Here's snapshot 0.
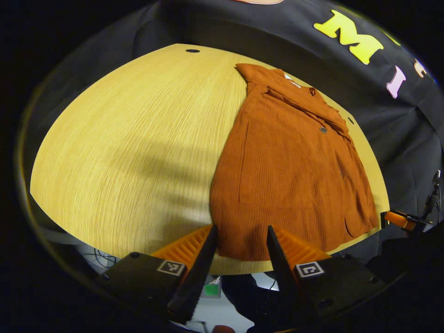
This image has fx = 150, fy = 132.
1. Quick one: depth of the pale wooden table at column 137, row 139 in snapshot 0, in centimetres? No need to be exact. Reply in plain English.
From where the picture was taken, the pale wooden table at column 137, row 139 in snapshot 0 is about 16 cm away.
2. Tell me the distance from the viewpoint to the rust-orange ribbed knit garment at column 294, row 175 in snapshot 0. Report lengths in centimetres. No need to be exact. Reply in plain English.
The distance between the lens and the rust-orange ribbed knit garment at column 294, row 175 in snapshot 0 is 19 cm.
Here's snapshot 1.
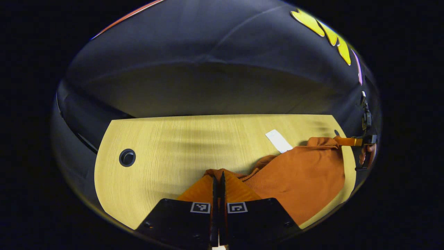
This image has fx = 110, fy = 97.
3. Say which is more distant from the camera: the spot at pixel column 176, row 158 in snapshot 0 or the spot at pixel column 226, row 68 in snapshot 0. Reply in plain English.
For the spot at pixel column 176, row 158 in snapshot 0 versus the spot at pixel column 226, row 68 in snapshot 0, the deeper object is the spot at pixel column 226, row 68 in snapshot 0.
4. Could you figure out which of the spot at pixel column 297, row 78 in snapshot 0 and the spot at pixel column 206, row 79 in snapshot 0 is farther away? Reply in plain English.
Between the spot at pixel column 297, row 78 in snapshot 0 and the spot at pixel column 206, row 79 in snapshot 0, the one lying at greater depth is the spot at pixel column 297, row 78 in snapshot 0.
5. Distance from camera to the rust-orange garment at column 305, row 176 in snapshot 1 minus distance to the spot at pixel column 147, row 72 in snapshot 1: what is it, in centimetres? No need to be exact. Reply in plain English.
Relative to the spot at pixel column 147, row 72 in snapshot 1, the rust-orange garment at column 305, row 176 in snapshot 1 is further back by 7 cm.
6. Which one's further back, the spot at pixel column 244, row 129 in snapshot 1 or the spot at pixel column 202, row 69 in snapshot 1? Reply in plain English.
In terms of distance to the camera, between the spot at pixel column 244, row 129 in snapshot 1 and the spot at pixel column 202, row 69 in snapshot 1 the larger belongs to the spot at pixel column 244, row 129 in snapshot 1.
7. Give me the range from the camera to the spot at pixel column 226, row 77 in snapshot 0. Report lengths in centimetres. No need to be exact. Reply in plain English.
The camera sees the spot at pixel column 226, row 77 in snapshot 0 at a depth of 28 cm.
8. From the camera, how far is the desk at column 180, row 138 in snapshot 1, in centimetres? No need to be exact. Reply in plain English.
The desk at column 180, row 138 in snapshot 1 is at a depth of 29 cm.
